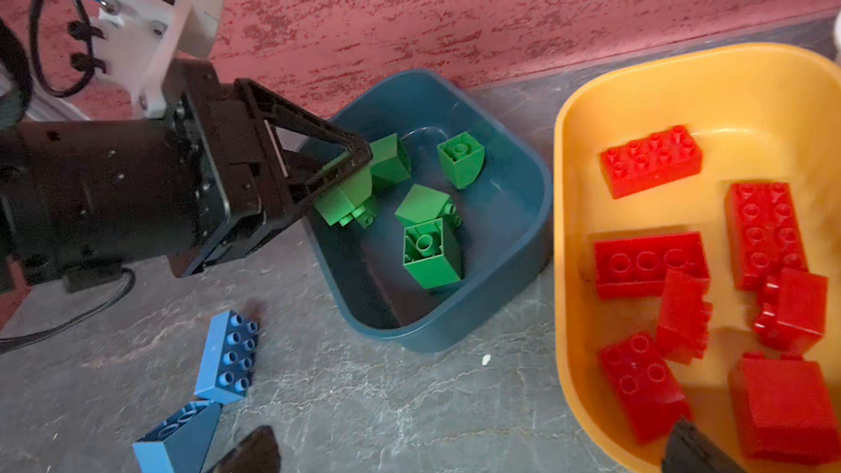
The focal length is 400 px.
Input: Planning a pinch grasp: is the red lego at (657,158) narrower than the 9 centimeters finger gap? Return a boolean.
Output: true
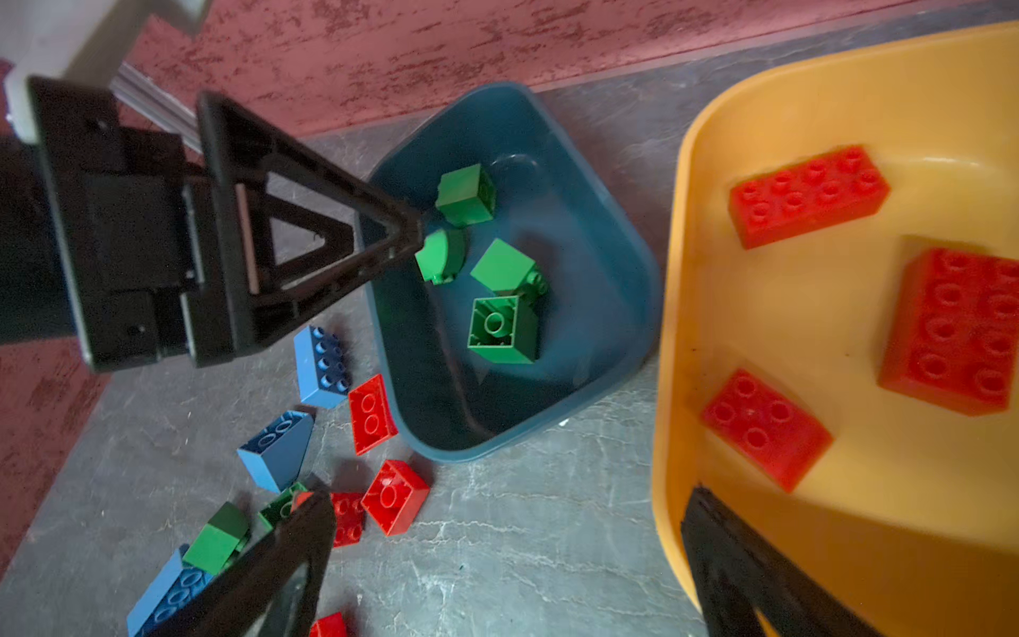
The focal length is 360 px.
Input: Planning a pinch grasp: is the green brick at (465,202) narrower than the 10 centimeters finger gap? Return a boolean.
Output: true
